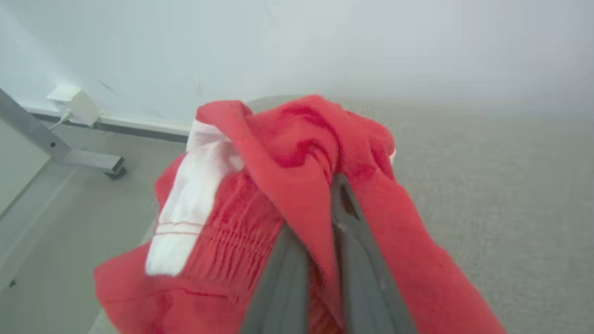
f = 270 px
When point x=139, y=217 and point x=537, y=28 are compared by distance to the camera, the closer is point x=537, y=28.
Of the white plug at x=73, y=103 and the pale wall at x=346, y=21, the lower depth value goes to the pale wall.
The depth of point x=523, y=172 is 195 millimetres.
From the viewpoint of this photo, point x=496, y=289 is 145 millimetres away.
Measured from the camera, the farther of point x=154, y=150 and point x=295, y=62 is point x=154, y=150.
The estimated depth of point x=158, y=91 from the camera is 607 millimetres.
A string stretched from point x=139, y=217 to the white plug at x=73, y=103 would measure 359 millimetres.
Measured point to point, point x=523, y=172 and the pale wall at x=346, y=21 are 294 millimetres apart.
